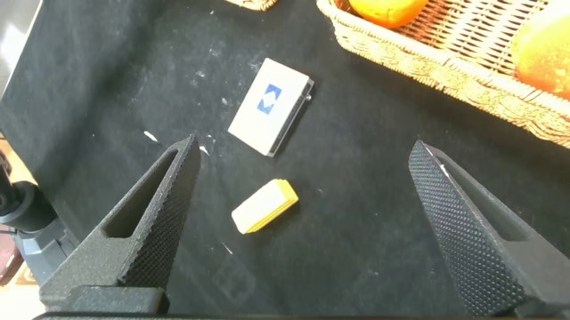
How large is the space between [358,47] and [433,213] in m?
0.23

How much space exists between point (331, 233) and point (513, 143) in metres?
0.18

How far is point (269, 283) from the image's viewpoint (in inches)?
12.60

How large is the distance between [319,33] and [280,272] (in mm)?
273

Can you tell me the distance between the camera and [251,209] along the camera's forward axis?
30.6 cm

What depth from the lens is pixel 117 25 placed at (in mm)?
491

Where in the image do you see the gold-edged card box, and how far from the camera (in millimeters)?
(271,107), 328 millimeters

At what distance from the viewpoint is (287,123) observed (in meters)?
0.32

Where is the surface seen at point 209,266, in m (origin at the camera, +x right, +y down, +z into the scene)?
(-0.090, 0.128, 0.356)

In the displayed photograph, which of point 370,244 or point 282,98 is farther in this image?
point 282,98

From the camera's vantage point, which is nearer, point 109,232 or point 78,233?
point 109,232

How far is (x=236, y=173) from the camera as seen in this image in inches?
14.02

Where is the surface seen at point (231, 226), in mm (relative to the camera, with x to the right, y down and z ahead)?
(-63, 77, 351)

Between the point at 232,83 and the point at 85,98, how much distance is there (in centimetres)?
31.7

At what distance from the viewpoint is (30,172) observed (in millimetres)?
561

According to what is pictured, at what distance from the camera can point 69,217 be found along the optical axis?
0.49 metres

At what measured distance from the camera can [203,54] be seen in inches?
15.80

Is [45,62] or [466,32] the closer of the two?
[466,32]

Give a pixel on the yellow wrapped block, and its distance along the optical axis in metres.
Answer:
(264, 206), 0.300 metres
